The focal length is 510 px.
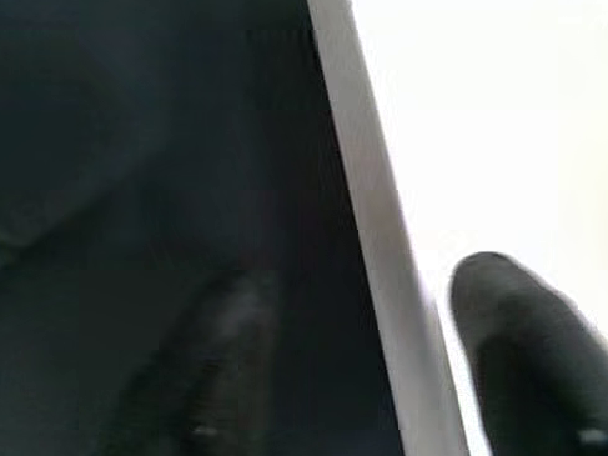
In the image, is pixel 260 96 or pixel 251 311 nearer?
pixel 251 311

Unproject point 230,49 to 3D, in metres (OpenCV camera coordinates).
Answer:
(-0.017, -0.042, 0.121)

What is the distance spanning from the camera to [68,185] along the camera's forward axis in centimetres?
10.7

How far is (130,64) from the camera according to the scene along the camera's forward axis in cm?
11.5

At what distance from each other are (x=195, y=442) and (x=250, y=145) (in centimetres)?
7.2

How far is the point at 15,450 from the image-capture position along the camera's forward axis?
0.10m

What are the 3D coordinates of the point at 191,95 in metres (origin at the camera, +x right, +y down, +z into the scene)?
(-0.026, -0.030, 0.116)

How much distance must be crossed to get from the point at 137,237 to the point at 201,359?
47mm

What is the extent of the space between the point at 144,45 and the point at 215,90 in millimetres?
19

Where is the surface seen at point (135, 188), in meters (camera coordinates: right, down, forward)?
(-0.036, -0.008, 0.109)

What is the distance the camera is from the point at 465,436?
3.59 inches

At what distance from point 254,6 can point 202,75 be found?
0.02 metres

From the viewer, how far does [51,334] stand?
0.325 feet

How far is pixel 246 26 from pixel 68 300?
75 millimetres

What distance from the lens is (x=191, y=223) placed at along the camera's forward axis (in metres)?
0.11

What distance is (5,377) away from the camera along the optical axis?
0.320 feet

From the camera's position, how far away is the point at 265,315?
95mm

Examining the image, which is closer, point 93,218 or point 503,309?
point 503,309

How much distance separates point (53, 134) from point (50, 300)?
35mm

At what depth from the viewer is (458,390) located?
0.10 m
